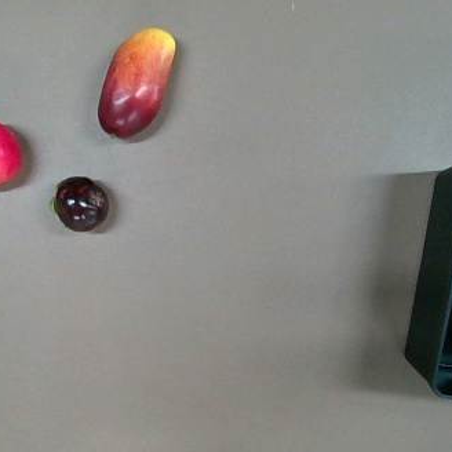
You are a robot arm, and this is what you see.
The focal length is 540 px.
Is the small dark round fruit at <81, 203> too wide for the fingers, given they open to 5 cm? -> Yep
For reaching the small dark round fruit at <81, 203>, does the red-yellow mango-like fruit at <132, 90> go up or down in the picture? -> Down
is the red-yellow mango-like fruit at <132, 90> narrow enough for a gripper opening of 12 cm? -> Yep
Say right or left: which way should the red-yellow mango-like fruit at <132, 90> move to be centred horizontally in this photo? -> Right
